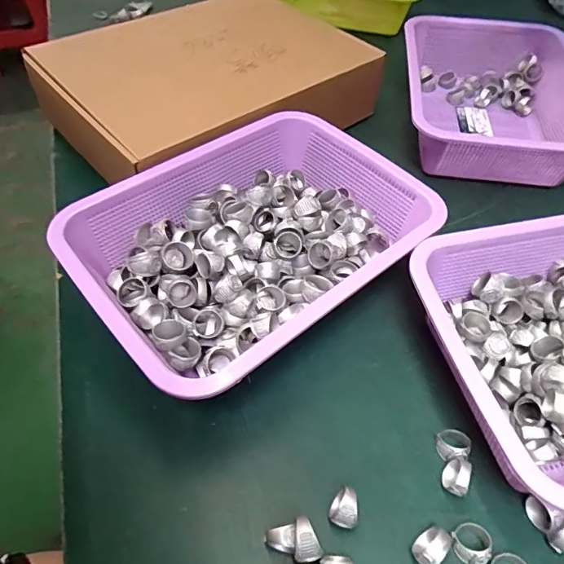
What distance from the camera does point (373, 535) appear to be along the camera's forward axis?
0.322 m

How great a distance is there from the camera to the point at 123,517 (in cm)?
32.6

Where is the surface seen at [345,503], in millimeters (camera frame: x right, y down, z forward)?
(44, 151, 315)

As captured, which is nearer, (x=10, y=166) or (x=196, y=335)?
(x=196, y=335)

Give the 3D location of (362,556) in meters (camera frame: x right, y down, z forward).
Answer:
(0.055, 0.186, 0.314)

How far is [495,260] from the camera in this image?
0.420m

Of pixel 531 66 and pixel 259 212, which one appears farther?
pixel 531 66

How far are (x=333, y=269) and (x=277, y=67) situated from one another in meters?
0.289

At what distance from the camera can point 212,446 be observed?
35.6cm

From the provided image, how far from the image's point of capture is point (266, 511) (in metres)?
0.329

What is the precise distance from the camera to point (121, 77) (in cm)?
55.4

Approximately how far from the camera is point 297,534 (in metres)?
0.301

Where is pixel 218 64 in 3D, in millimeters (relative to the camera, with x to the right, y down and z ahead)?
(-76, -261, 556)

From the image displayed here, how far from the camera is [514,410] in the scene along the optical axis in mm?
366

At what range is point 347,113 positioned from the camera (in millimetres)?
602

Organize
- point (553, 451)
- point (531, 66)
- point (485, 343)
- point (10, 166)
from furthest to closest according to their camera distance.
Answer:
1. point (10, 166)
2. point (531, 66)
3. point (485, 343)
4. point (553, 451)

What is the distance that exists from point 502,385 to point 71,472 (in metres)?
0.345

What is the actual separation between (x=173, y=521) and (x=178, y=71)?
47.1 cm

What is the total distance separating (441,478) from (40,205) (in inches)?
55.52

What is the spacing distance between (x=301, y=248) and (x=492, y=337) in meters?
0.183

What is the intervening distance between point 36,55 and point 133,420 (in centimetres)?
41.2

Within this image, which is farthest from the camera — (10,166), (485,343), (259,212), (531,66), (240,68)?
(10,166)
